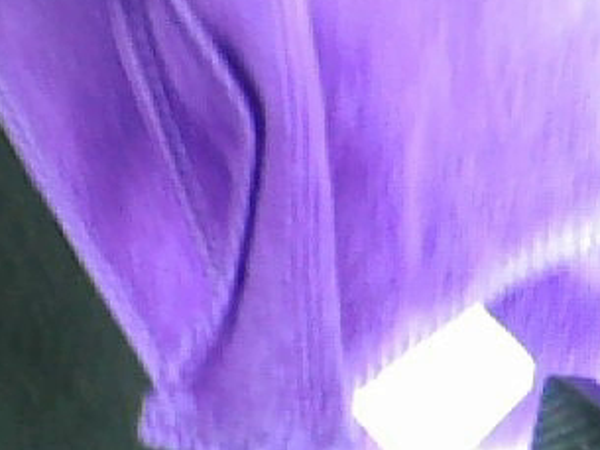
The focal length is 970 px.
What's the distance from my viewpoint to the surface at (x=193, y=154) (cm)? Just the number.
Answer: 16.9
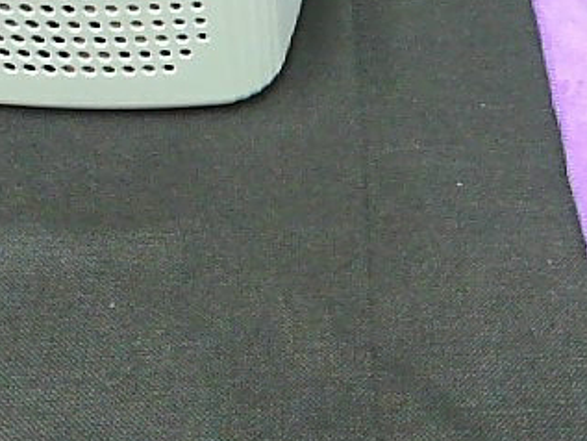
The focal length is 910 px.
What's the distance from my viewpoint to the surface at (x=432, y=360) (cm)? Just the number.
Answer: 41.4
